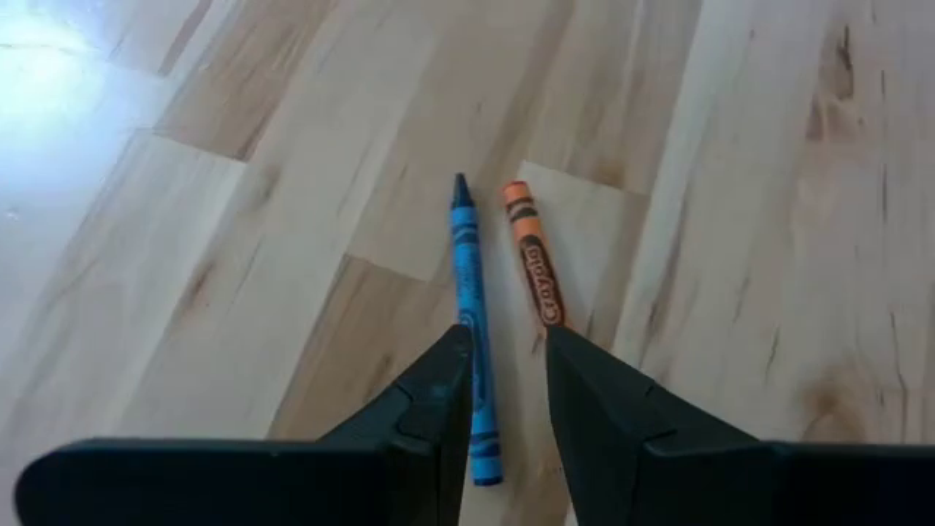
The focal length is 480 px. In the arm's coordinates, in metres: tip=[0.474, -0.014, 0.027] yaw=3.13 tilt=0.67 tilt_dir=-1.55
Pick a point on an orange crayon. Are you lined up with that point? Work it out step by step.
Orange crayon: pixel (536, 265)
Going straight down, the gripper lands at: (508, 366)
Gap right in the image ≈ 0.009 m
Gap up in the image ≈ 0.029 m
Image right, in the arm's axes = (cos(yaw), sin(yaw)) = (cos(3.13), sin(3.13)) = (-1.000, 0.012)
Image up, in the arm's axes = (-sin(yaw), cos(yaw)) = (-0.012, -1.000)
Move = gap right · image right + gap up · image up = 0.009 · (-1.000, 0.012) + 0.029 · (-0.012, -1.000) = (-0.009, -0.029) m
Goal = tip + move = (0.474, -0.014) + (-0.009, -0.029) = (0.465, -0.043) m
Distance to move = √((-0.009)² + (-0.029)²) = 0.030 m
Lined up (within 0.02 m)? 0.030 ≥ 0.02, so no
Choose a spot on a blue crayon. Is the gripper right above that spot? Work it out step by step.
Blue crayon: pixel (469, 275)
Going straight down, the gripper lands at: (508, 366)
Gap right in the image ≈ -0.011 m
Gap up in the image ≈ 0.027 m
Image right, in the arm's axes = (cos(yaw), sin(yaw)) = (cos(3.13), sin(3.13)) = (-1.000, 0.012)
Image up, in the arm's axes = (-sin(yaw), cos(yaw)) = (-0.012, -1.000)
Move = gap right · image right + gap up · image up = -0.011 · (-1.000, 0.012) + 0.027 · (-0.012, -1.000) = (0.011, -0.027) m
Goal = tip + move = (0.474, -0.014) + (0.011, -0.027) = (0.485, -0.041) m
Distance to move = √(0.011² + (-0.027)²) = 0.029 m
Lined up (within 0.02 m)? 0.029 ≥ 0.02, so no
